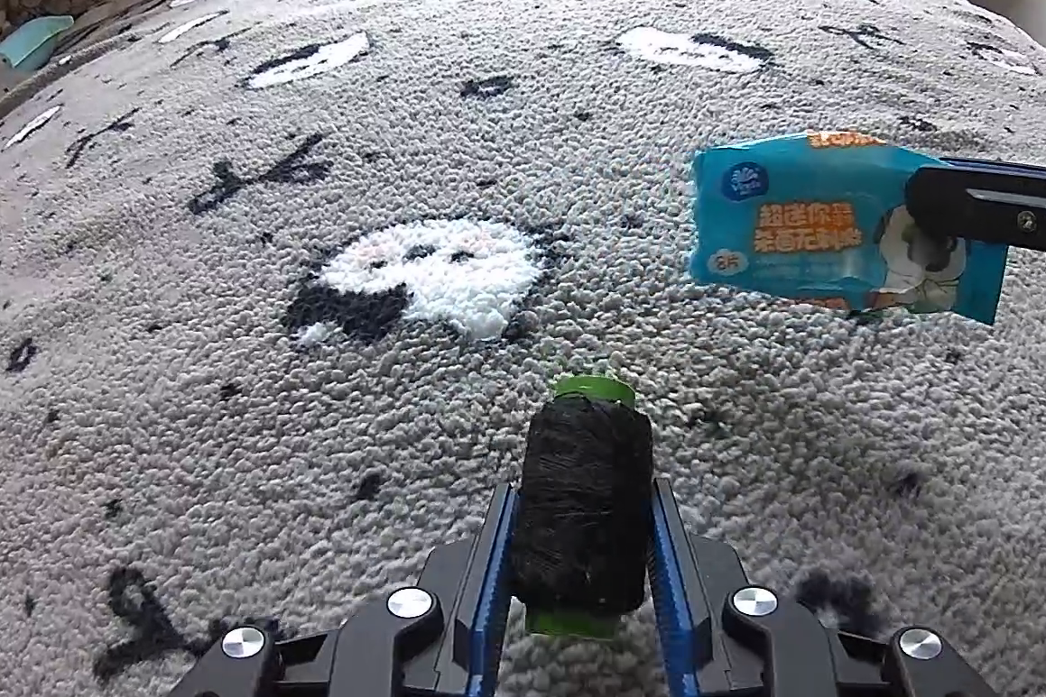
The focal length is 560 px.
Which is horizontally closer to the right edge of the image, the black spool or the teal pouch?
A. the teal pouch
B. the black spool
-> A
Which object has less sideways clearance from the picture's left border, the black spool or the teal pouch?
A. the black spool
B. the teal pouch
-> A
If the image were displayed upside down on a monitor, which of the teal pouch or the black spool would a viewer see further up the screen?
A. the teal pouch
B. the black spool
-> B
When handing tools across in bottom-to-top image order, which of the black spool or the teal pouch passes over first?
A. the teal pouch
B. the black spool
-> B
